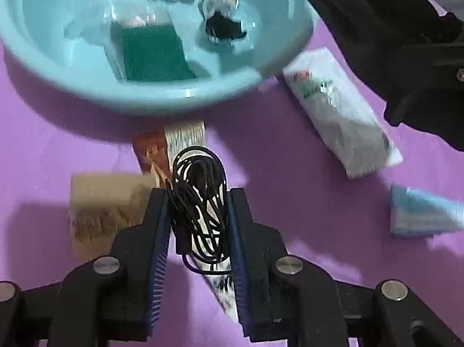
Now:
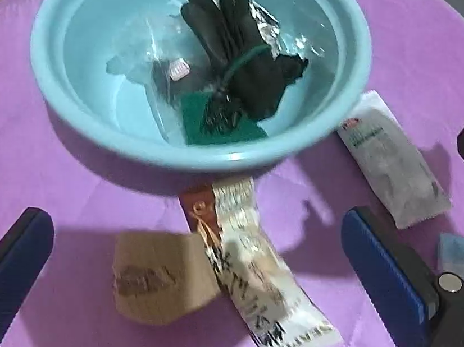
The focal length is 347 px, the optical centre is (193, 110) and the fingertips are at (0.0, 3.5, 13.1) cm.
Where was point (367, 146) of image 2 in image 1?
[317, 97]
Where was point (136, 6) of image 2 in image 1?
out of view
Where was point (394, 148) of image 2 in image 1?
[345, 100]
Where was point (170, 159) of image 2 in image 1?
[122, 96]
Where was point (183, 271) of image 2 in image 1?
[136, 211]
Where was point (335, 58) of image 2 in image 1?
[285, 9]
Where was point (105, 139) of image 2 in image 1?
[59, 77]
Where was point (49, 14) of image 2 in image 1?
out of view
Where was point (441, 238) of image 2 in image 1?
[393, 188]
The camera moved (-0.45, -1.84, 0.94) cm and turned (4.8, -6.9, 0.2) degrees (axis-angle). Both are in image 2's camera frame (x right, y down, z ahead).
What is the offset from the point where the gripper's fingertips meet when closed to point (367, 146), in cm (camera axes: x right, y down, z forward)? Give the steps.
Same point in image 1: (317, 97)
Lens distortion: too large to triangulate
Depth ≈ 26.8 cm
Right of the camera ≈ 14.8 cm
Down from the camera ≈ 3.0 cm
Offset = (right, down, depth) - fingertips = (14.8, 3.0, 26.8) - (0.0, 3.5, 13.1) = (14.8, -0.5, 13.7) cm
If I closed now, would that point be between the fingertips? no
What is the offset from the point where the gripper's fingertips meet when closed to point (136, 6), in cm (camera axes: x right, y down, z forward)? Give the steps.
Same point in image 1: out of view, so can't triangulate
Depth ≈ 34.4 cm
Right of the camera ≈ -6.0 cm
Down from the camera ≈ -10.8 cm
Offset = (right, down, depth) - fingertips = (-6.0, -10.8, 34.4) - (0.0, 3.5, 13.1) = (-6.0, -14.3, 21.3) cm
If I closed now, would that point be between the fingertips? no
